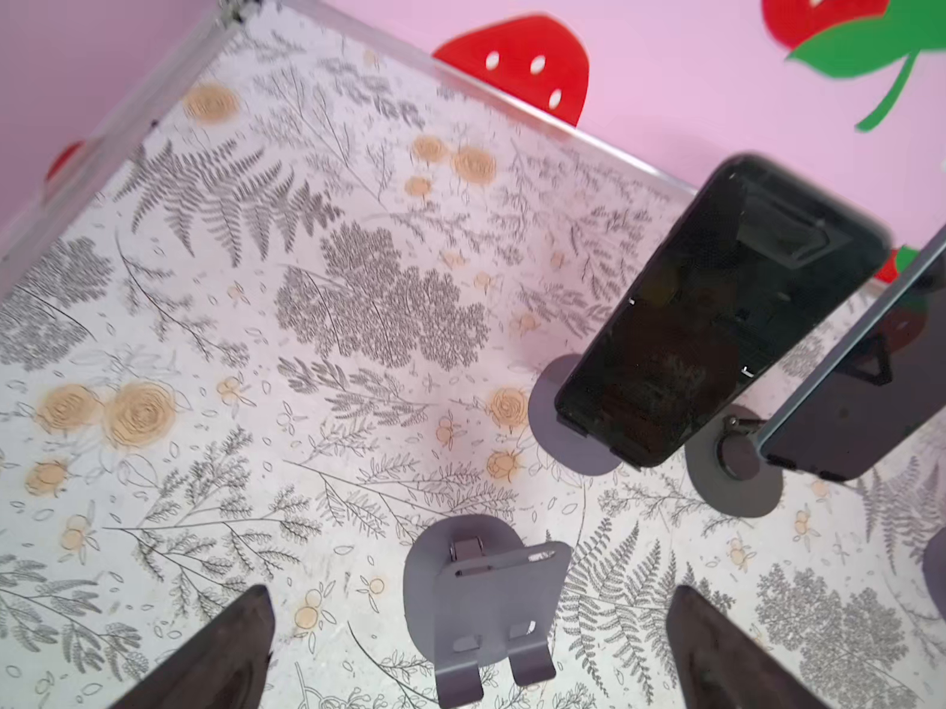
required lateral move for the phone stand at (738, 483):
right
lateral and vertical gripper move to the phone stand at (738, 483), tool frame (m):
0.206 to the right / 0.118 down
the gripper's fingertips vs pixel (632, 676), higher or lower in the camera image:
higher
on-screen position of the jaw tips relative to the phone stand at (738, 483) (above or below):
below
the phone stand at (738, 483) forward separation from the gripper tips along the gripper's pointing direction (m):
0.177
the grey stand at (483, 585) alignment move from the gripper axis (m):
0.006 to the right / 0.059 down
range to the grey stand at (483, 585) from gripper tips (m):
0.079
